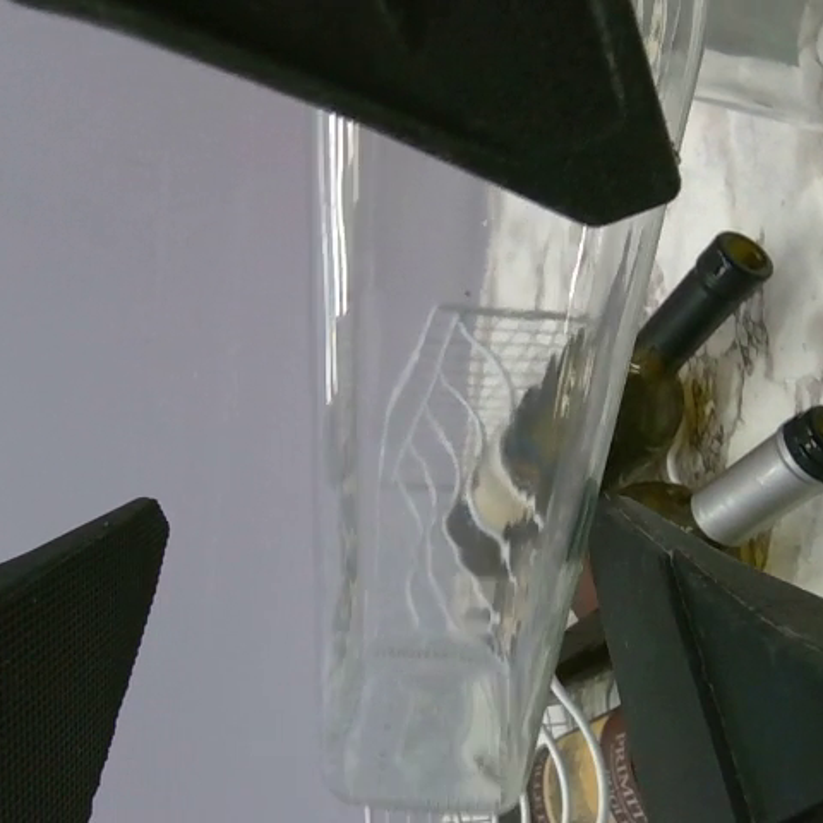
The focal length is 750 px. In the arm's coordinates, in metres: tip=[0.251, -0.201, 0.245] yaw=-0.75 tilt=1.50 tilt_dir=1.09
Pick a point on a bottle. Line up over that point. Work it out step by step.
Bottle: pixel (729, 273)
Spot straight below the gripper: right of the picture
Gap right in the picture ≈ -0.077 m
Gap up in the picture ≈ 0.143 m
Picture right, in the arm's axes = (cos(yaw), sin(yaw)) = (cos(-0.75), sin(-0.75)) = (0.732, -0.682)
Picture up, in the arm's axes = (-sin(yaw), cos(yaw)) = (0.682, 0.732)
Move = gap right * picture right + gap up * picture up = -0.077 * (0.732, -0.682) + 0.143 * (0.682, 0.732) = (0.041, 0.157) m
Target = tip + move = (0.251, -0.201) + (0.041, 0.157) = (0.292, -0.044) m
Length of the move = sqrt(0.041^2 + 0.157^2) = 0.162 m
Lined up already (within 0.02 m)? 0.162 >= 0.02, so no
